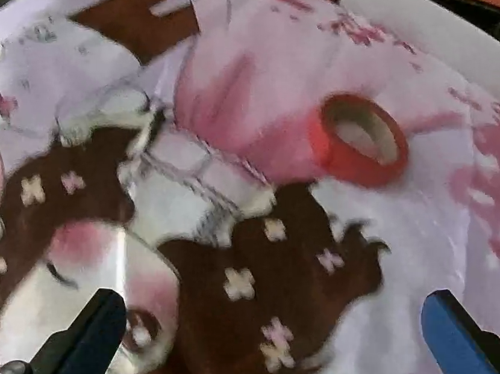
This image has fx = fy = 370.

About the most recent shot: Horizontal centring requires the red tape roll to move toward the left.
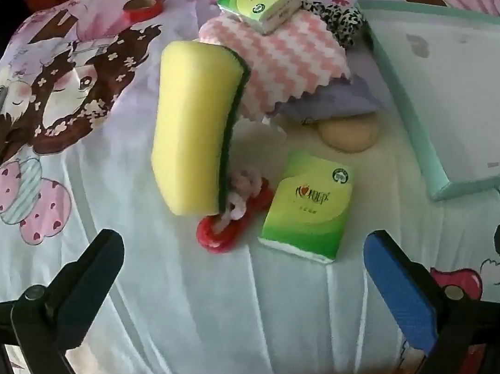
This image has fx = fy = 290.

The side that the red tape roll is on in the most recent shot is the left.
